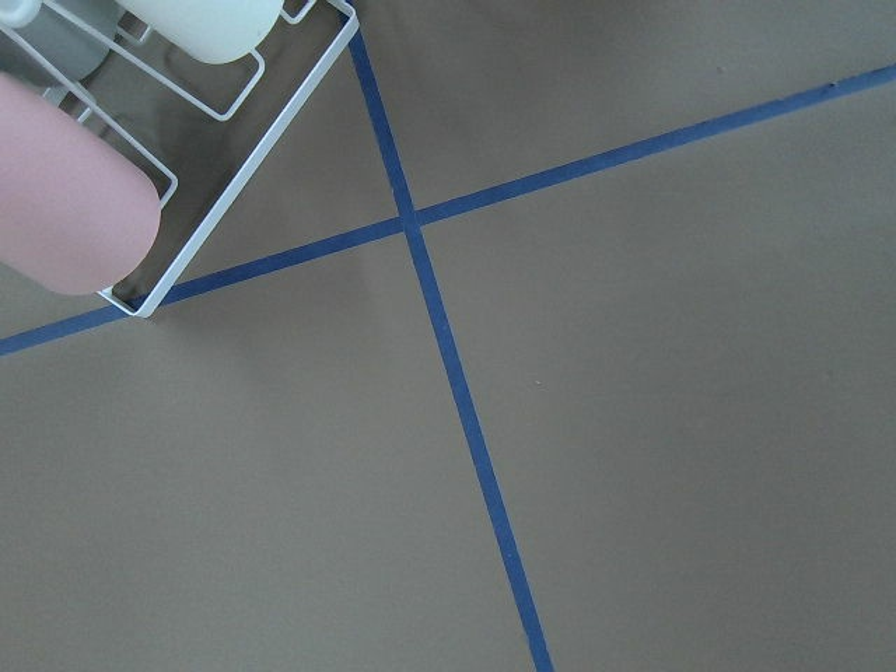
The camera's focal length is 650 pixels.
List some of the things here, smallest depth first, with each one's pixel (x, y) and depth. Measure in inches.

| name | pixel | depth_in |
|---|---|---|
| pink cup | [77, 216] | 12.8 |
| gray cup | [73, 52] | 13.9 |

